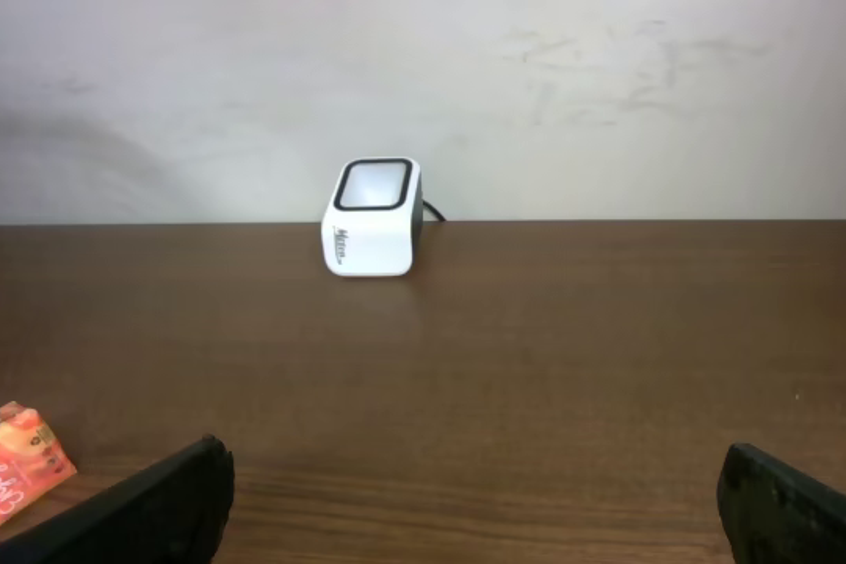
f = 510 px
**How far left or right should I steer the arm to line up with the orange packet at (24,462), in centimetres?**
Left 25.4 centimetres

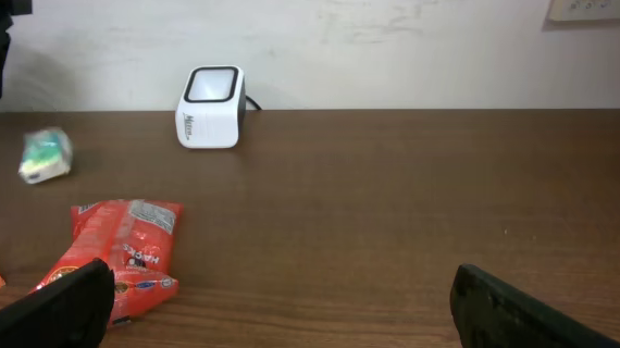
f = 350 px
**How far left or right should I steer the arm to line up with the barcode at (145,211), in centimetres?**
Left 13.0 centimetres

